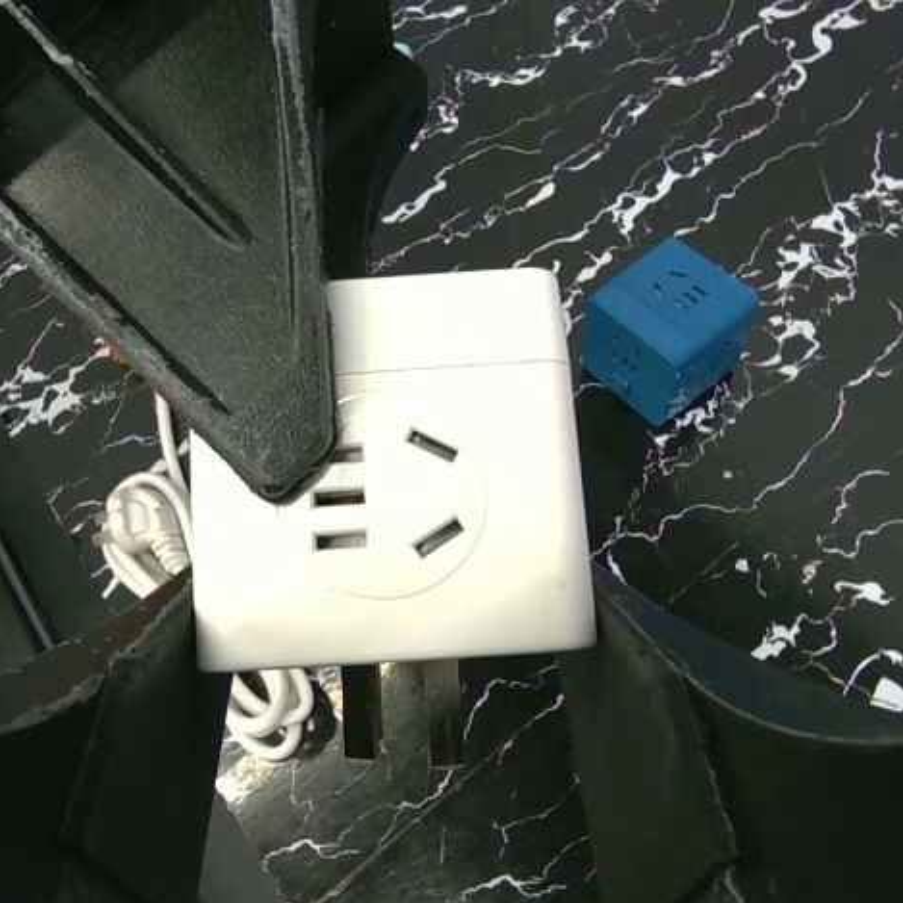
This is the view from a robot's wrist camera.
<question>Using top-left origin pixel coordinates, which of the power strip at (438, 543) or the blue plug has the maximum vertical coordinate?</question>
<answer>The power strip.</answer>
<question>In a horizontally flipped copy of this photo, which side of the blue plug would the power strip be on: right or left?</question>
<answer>Right.</answer>
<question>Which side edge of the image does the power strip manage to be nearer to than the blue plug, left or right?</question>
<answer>Left.</answer>
